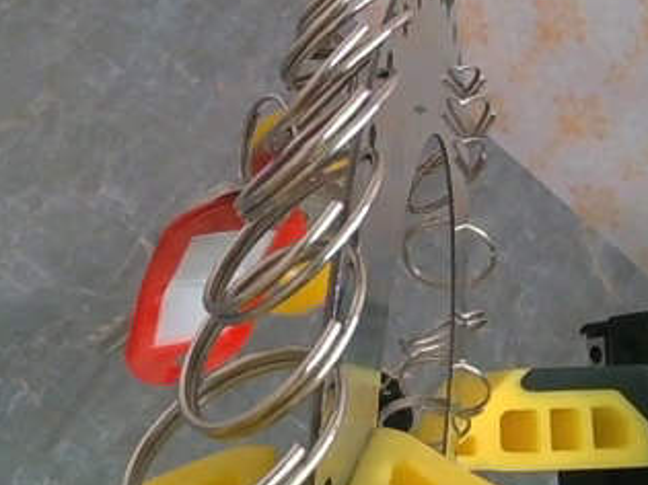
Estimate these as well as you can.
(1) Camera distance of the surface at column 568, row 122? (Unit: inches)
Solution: About 30.6 in.
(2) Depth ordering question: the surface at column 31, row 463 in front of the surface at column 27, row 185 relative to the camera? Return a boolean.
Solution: True
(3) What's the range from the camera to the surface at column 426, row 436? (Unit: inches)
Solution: About 7.9 in.
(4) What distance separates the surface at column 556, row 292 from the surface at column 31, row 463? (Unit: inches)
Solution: About 16.6 in.
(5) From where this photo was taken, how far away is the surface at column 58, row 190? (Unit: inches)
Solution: About 20.0 in.
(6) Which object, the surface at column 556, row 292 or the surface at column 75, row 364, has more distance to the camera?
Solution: The surface at column 556, row 292.
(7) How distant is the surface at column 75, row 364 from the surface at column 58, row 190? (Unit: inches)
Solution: About 4.8 in.
